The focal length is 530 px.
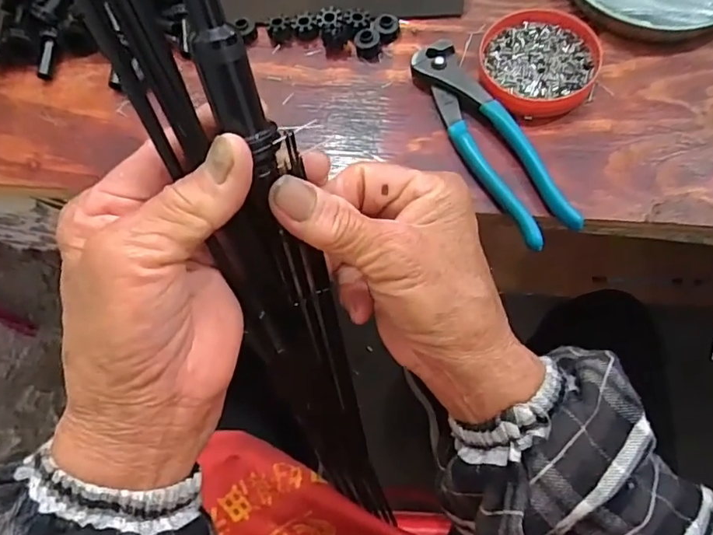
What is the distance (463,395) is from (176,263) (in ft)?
0.431

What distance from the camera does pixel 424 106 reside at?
36.4 cm

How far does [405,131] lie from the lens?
35.9 cm

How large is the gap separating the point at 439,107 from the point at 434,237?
167mm

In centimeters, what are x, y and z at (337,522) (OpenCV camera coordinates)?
(-1.2, 17.9, 37.5)

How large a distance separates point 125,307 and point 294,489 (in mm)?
250

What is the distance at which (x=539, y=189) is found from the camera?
1.053 feet

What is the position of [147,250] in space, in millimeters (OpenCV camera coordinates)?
(-69, -6, 184)

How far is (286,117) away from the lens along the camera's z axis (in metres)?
0.375

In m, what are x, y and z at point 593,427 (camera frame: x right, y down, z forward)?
(0.098, 0.066, 0.211)

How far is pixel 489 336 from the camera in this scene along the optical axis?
0.222m

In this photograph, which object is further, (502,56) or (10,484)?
(502,56)

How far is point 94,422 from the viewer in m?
0.200

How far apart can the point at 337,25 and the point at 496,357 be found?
28.1 cm

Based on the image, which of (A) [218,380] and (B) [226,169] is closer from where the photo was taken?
(B) [226,169]

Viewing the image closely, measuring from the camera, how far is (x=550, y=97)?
0.348 m

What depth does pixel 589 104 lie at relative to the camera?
0.348 m

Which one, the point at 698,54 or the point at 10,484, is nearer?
the point at 10,484

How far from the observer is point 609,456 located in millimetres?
212

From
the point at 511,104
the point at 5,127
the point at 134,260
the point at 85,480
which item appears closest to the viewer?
the point at 134,260

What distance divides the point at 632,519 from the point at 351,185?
0.189 metres

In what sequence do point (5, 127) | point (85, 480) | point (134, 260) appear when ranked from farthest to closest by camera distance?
point (5, 127) → point (85, 480) → point (134, 260)
